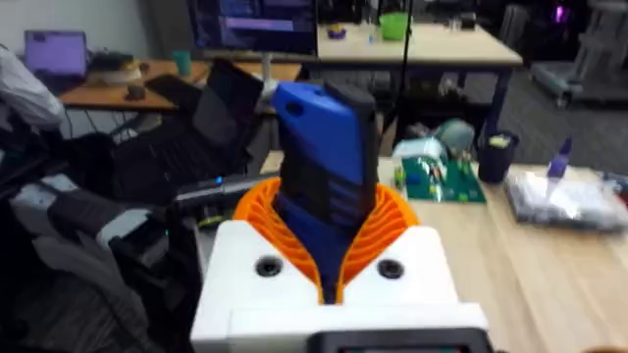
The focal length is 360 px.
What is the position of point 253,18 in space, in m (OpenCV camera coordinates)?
(-0.250, -0.593, 1.385)

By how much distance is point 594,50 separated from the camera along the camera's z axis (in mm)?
3099

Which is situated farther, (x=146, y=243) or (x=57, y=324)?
(x=57, y=324)

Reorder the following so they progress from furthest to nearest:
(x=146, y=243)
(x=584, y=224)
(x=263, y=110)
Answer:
1. (x=263, y=110)
2. (x=584, y=224)
3. (x=146, y=243)

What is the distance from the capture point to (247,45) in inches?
56.94

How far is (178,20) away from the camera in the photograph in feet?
9.381

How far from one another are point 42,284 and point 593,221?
2009 millimetres

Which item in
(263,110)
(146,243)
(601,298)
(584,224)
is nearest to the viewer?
(146,243)

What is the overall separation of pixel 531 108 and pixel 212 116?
3.079m

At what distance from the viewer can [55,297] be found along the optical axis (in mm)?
1535

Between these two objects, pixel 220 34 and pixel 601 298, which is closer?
pixel 601 298

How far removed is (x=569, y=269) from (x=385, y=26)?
1905mm

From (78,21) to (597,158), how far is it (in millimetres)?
3503

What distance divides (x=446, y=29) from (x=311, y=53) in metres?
1.555

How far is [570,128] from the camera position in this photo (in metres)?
2.775

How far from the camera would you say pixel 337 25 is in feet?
8.262

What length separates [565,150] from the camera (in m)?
0.756

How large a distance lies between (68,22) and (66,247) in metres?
2.375

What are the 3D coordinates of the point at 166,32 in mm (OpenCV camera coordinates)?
(-1246, -1138, 2937)

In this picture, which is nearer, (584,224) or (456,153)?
(584,224)

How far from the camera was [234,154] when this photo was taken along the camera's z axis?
0.861 meters

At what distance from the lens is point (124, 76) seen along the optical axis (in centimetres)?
158.6

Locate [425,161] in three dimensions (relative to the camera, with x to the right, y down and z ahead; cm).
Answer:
(26.4, -2.5, 88.9)
